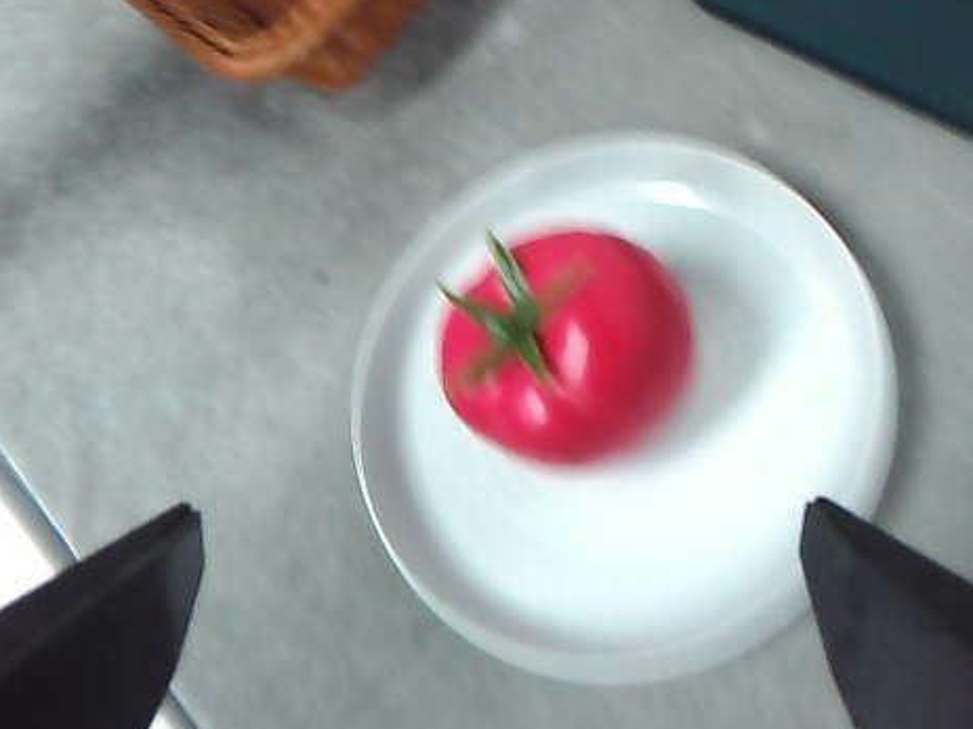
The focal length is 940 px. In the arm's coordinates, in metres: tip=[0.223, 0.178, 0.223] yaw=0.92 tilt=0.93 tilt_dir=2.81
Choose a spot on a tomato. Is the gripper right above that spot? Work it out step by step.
Tomato: at (566, 339)
Where the gripper would land: (753, 692)
Gap right in the image ≈ -0.031 m
Gap up in the image ≈ 0.090 m
Image right, in the arm's axes = (cos(yaw), sin(yaw)) = (cos(0.92), sin(0.92)) = (0.606, 0.796)
Image up, in the arm's axes = (-sin(yaw), cos(yaw)) = (-0.796, 0.606)
Move = gap right × image right + gap up × image up = -0.031 × (0.606, 0.796) + 0.090 × (-0.796, 0.606) = (-0.090, 0.030) m
Target = tip + move = (0.223, 0.178) + (-0.090, 0.030) = (0.133, 0.208) m
Distance to move = √((-0.090)² + 0.030²) = 0.095 m
Lined up (within 0.02 m)? 0.095 ≥ 0.02, so no
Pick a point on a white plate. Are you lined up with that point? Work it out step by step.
White plate: at (642, 568)
Where the gripper would land: (753, 692)
Gap right in the image ≈ -0.029 m
Gap up in the image ≈ 0.037 m
Image right, in the arm's axes = (cos(yaw), sin(yaw)) = (cos(0.92), sin(0.92)) = (0.606, 0.796)
Image up, in the arm's axes = (-sin(yaw), cos(yaw)) = (-0.796, 0.606)
Move = gap right × image right + gap up × image up = -0.029 × (0.606, 0.796) + 0.037 × (-0.796, 0.606) = (-0.047, -0.001) m
Target = tip + move = (0.223, 0.178) + (-0.047, -0.001) = (0.176, 0.177) m
Distance to move = √((-0.047)² + (-0.001)²) = 0.047 m
Lined up (within 0.02 m)? 0.047 ≥ 0.02, so no
